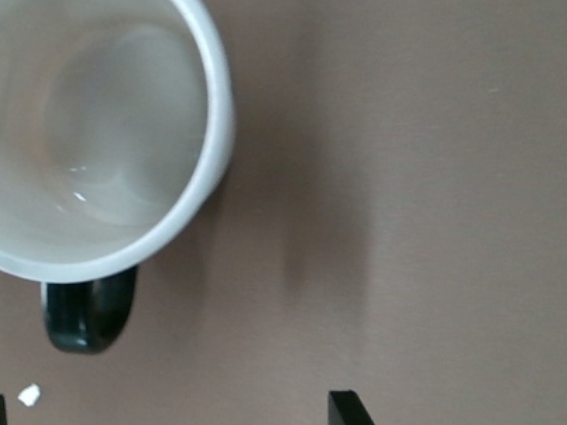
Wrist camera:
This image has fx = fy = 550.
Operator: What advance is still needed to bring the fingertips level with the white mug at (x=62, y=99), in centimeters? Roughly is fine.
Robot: 8 cm.
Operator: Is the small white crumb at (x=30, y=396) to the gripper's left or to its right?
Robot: Left.
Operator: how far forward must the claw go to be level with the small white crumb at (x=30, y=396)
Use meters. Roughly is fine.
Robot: 0.08 m.
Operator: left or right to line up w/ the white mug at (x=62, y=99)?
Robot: Left.
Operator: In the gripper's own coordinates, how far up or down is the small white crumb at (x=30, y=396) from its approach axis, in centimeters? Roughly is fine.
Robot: Down by 4 cm.
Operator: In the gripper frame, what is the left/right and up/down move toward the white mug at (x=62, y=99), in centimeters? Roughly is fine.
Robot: Left by 5 cm, up by 9 cm.
